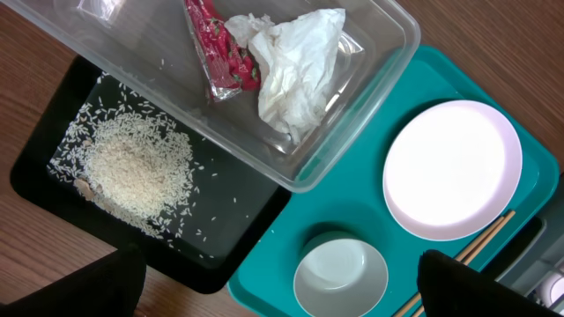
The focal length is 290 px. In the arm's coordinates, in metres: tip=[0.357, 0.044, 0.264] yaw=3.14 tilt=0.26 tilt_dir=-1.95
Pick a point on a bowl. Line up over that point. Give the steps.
Bowl: pixel (341, 272)
Spot straight below the gripper: (261, 141)
Error right in the image ~ 0.113 m
Error up in the image ~ -0.190 m
Image right, in the arm's axes = (cos(yaw), sin(yaw)) = (cos(3.14), sin(3.14)) = (-1.000, 0.002)
Image up, in the arm's axes = (-sin(yaw), cos(yaw)) = (-0.002, -1.000)
Move = error right * image right + error up * image up = 0.113 * (-1.000, 0.002) + (-0.190) * (-0.002, -1.000) = (-0.113, 0.190) m
New position = tip + move = (0.357, 0.044) + (-0.113, 0.190) = (0.244, 0.234) m
Length of the move = sqrt((-0.113)**2 + 0.190**2) = 0.221 m
Lined up to begin with (within 0.02 m)? 0.221 >= 0.02, so no
